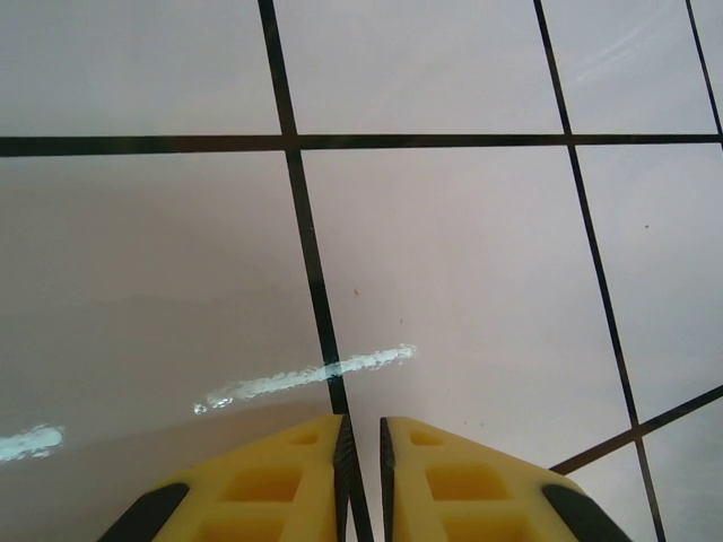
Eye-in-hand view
The camera is separated from the point at <209, 195> by 9.8 centimetres.
Seen from the camera, of the point at <442, 219> and the point at <514, 514> the further one is the point at <442, 219>.
Measured from the camera, the point at <515, 106> sits behind the point at <223, 293> by 4.7 centimetres.
